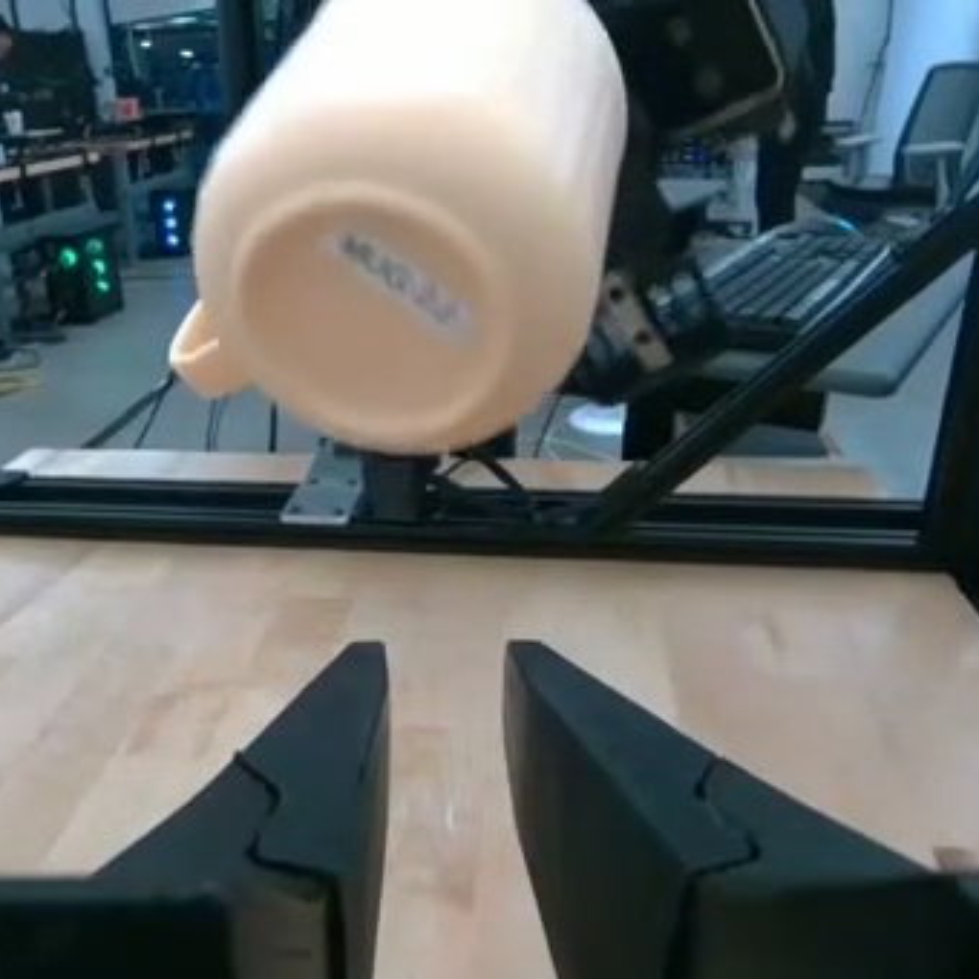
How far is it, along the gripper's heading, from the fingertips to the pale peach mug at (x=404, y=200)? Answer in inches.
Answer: Estimated 2.9 inches.
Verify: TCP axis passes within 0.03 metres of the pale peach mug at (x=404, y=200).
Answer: no
